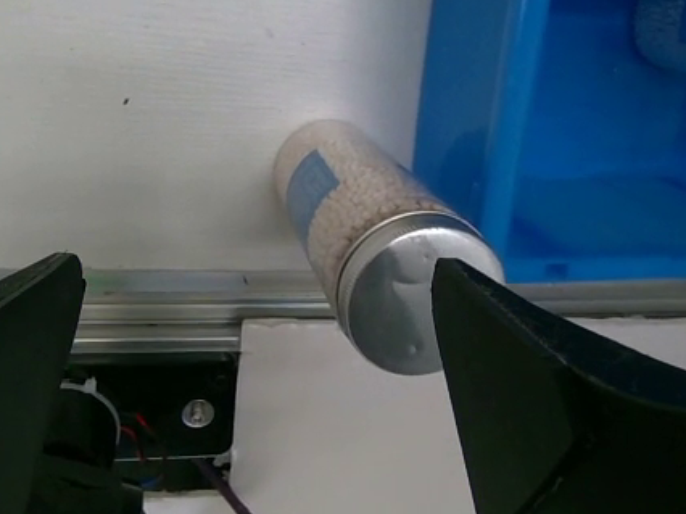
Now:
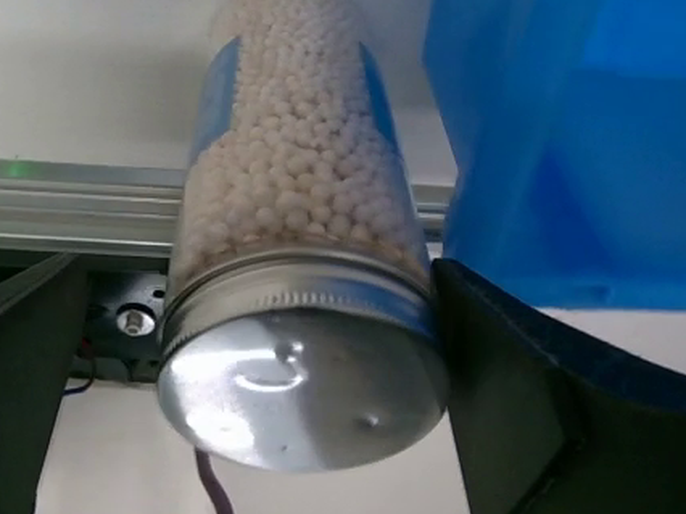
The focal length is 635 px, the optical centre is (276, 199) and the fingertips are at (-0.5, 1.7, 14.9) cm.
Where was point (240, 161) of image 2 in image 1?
[358, 192]
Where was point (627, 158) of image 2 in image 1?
[559, 212]
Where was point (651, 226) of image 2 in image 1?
[582, 238]
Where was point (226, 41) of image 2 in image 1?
[303, 156]
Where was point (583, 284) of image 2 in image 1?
[552, 262]
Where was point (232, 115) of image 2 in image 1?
[337, 178]
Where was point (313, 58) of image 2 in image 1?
[370, 152]
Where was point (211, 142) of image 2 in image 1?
[329, 193]
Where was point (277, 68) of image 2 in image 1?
[354, 157]
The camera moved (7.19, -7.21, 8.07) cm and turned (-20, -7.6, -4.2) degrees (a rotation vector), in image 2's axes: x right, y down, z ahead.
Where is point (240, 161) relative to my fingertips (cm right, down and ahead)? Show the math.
In image 1: (358, 192)
Lens distortion: small
With the camera's turn undone = (358, 192) rotated by (20, 7.6, 4.2) degrees = (464, -34)
Parallax in x = 464 - 240 = 224 px
Pixels from centre = 464 - 276 = 188 px
Depth = (focal length × move right - pixels from centre × move ahead) / parallax = (635 × 7.19 - 188 × 8.07) / 224 = (4565.65 - 1517.16) / 224 = 3048.49 / 224 = 13.6 cm
Right of the camera = (x - centre x) × depth / focal length = (240 - 276) × 13.6 / 635 = -0.8 cm
Down from the camera = (y - centre y) × depth / focal length = (161 - 199) × 13.6 / 635 = -0.8 cm
Offset = (right, down, depth) - fingertips = (-0.8, -0.8, 13.6) - (-0.5, 1.7, 14.9) = (-0.3, -2.5, -1.3) cm
Would closing now pinch that exact spot? no
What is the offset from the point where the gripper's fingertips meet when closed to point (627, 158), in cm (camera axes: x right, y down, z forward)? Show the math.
In image 1: (559, 212)
Lens distortion: small
With the camera's turn undone = (559, 212) rotated by (20, 7.6, 4.2) degrees = (693, 2)
Parallax in y = 2 - 158 = -156 px
Pixels from centre = 2 - 199 = -197 px
Depth = (focal length × move down - pixels from centre × move ahead) / parallax = (635 × (-7.21) - (-197) × 8.07) / (-156) = (-4578.35 - (-1589.79)) / (-156) = -2988.56 / (-156) = 19.2 cm
Right of the camera = (x - centre x) × depth / focal length = (627 - 276) × 19.2 / 635 = 10.6 cm
Down from the camera = (y - centre y) × depth / focal length = (158 - 199) × 19.2 / 635 = -1.2 cm
Offset = (right, down, depth) - fingertips = (10.6, -1.2, 19.2) - (-0.5, 1.7, 14.9) = (11.1, -2.9, 4.3) cm
Would closing now pinch that exact spot? no
